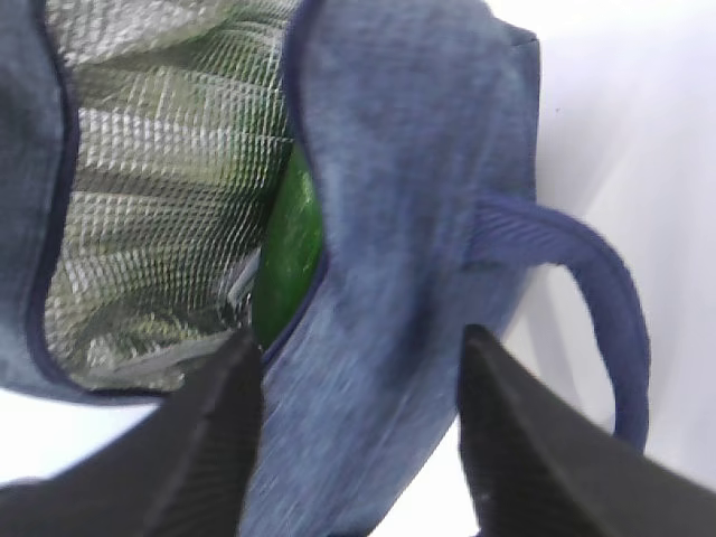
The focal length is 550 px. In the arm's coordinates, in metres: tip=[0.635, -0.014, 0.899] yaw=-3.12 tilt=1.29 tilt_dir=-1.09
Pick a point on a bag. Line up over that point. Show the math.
Bag: pixel (170, 204)
Going straight down, the gripper lands at: (696, 449)
Error right in the picture ≈ -0.109 m
Error up in the picture ≈ 0.110 m
Picture right, in the arm's axes = (cos(yaw), sin(yaw)) = (cos(-3.12), sin(-3.12)) = (-1.000, -0.022)
Picture up, in the arm's axes = (-sin(yaw), cos(yaw)) = (0.022, -1.000)
Move = error right × picture right + error up × picture up = -0.109 × (-1.000, -0.022) + 0.110 × (0.022, -1.000) = (0.111, -0.108) m
New position = tip + move = (0.635, -0.014) + (0.111, -0.108) = (0.746, -0.122) m
Distance to move = √(0.111² + (-0.108)²) = 0.155 m
Lined up before moving (within 0.02 m)? 0.155 ≥ 0.02, so no
